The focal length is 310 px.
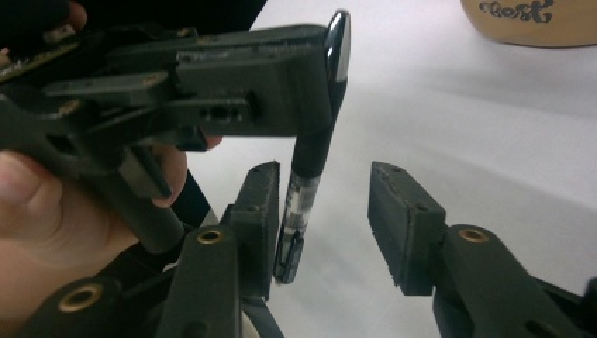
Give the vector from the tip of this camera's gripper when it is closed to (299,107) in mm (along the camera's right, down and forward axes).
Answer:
(-9, -20, -46)

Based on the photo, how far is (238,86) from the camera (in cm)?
6.7

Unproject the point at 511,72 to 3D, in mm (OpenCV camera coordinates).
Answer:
(114, -51, 162)

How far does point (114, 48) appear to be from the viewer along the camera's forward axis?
0.366 ft

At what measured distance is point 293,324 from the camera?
0.202 metres

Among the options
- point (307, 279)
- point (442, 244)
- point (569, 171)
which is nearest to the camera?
point (442, 244)

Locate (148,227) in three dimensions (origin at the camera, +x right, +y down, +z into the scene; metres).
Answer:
(-0.080, 0.032, 0.164)

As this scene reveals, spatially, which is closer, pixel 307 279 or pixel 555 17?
pixel 555 17

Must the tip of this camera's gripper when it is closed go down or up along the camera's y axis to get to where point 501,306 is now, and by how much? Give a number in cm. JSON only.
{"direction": "down", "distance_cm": 2.1}

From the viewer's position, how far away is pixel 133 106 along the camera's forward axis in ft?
0.231

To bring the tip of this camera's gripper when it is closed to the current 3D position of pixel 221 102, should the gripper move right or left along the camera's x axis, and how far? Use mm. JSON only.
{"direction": "left", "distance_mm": 26}

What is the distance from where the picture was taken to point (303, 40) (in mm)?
67

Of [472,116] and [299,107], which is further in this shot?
[472,116]

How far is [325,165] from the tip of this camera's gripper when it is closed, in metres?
0.125

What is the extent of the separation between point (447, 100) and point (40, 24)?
197mm

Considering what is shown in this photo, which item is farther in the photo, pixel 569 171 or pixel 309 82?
pixel 569 171

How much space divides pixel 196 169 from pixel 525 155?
0.361 meters

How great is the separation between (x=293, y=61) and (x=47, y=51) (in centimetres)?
9.3

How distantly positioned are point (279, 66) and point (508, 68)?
6.30 inches

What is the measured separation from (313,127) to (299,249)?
0.262ft

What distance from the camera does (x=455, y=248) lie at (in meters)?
0.079

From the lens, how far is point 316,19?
0.331 meters

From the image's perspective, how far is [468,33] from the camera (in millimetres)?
190

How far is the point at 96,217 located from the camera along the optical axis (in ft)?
0.469

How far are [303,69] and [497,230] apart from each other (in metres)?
0.130

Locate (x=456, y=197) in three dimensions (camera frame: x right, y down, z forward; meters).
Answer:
(0.083, 0.015, 0.158)

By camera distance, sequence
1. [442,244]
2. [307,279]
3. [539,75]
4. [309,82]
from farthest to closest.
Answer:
[307,279] > [539,75] > [442,244] > [309,82]
